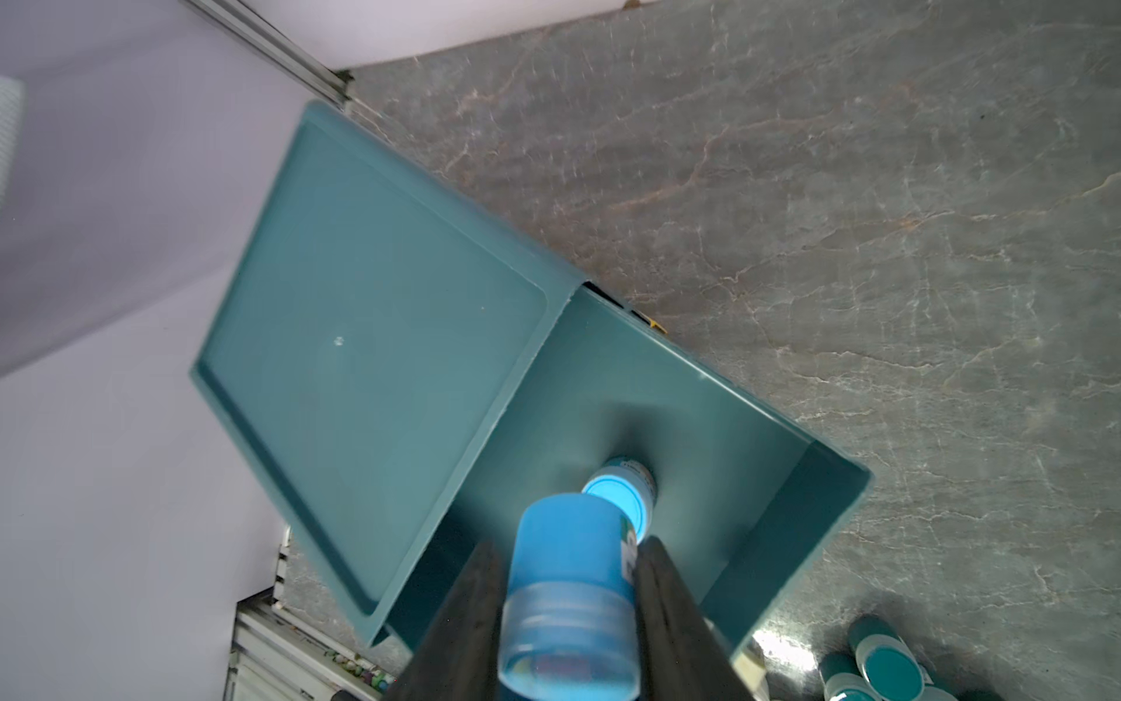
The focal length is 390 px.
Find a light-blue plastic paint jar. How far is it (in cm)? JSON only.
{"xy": [570, 629], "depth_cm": 6.3}
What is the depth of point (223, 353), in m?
0.240
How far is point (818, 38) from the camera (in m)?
0.330
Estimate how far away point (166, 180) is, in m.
0.438
